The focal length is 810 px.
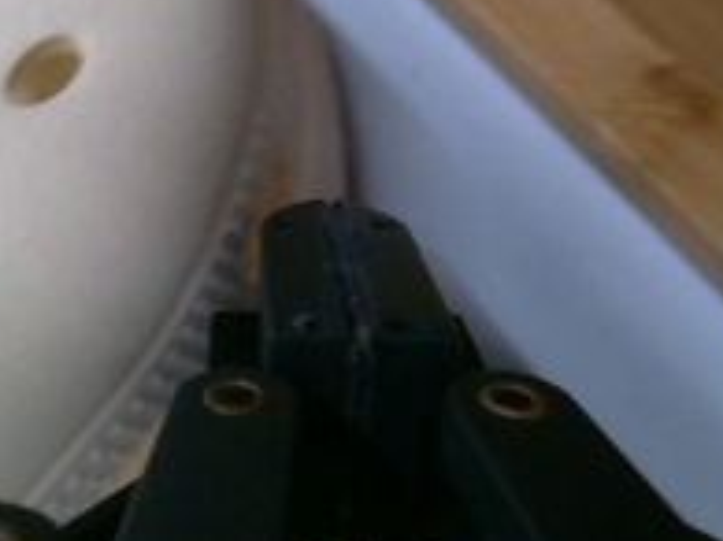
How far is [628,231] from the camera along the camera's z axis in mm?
142

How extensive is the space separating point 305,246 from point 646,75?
8.1 centimetres

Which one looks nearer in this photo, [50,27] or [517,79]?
[50,27]

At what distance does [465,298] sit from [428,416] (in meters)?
0.061

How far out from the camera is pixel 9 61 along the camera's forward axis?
8.5 centimetres

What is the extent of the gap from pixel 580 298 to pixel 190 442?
0.293ft

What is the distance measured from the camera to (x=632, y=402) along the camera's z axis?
132 millimetres

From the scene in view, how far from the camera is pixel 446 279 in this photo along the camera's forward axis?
13.9cm

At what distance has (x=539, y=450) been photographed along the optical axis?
0.219 ft

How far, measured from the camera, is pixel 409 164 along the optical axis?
0.477 feet

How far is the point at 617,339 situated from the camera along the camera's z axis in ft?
0.445

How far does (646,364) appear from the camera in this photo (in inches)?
5.29

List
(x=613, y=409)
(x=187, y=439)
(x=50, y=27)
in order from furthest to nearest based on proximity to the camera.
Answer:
(x=613, y=409), (x=50, y=27), (x=187, y=439)

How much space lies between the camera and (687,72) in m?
0.143

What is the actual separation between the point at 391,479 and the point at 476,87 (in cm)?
9.1

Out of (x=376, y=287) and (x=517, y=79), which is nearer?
(x=376, y=287)

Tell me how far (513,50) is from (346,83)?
30mm

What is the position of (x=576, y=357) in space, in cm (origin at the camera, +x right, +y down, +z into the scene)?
(3.3, 1.3, 13.5)

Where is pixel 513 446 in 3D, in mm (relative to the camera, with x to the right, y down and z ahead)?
(12, 14, 67)

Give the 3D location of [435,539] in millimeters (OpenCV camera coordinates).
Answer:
(7, 25, 80)

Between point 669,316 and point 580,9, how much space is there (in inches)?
2.18

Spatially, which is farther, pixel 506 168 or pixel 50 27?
pixel 506 168

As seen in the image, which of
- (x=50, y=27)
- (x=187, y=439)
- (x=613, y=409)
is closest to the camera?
(x=187, y=439)
